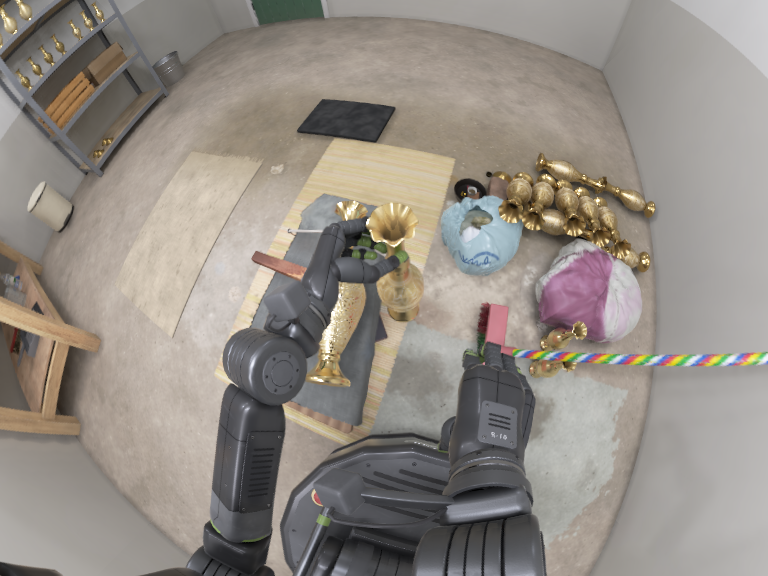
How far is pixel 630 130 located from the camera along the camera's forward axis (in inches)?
43.84

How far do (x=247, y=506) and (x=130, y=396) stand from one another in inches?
42.98

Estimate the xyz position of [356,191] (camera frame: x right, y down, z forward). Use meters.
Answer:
(-0.101, -0.356, 1.039)

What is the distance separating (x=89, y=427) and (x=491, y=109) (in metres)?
2.489

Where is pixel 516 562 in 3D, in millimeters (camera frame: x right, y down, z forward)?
(64, 132, 86)

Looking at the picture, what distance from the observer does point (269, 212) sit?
3.407 feet

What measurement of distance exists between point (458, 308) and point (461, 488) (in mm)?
741

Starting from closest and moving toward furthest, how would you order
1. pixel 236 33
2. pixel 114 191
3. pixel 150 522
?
1. pixel 150 522
2. pixel 114 191
3. pixel 236 33

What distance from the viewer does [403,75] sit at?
4.348 ft

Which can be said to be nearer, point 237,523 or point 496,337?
point 237,523

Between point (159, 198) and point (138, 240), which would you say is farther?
point (159, 198)

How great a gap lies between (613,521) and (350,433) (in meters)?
1.006

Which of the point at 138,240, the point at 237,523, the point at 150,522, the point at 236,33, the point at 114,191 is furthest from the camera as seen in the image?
the point at 236,33

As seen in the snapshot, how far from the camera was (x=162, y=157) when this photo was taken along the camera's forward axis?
1.269m

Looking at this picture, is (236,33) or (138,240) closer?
(138,240)

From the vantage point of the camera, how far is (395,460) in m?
0.515

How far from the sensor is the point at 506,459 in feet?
0.551

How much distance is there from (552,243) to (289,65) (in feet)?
6.175

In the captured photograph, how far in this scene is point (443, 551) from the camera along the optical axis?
4.28 inches

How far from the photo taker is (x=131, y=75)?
139.3cm

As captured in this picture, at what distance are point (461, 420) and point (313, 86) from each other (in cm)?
173.1

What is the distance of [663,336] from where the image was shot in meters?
0.728

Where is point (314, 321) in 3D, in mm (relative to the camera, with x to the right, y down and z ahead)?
(-70, 34, 290)
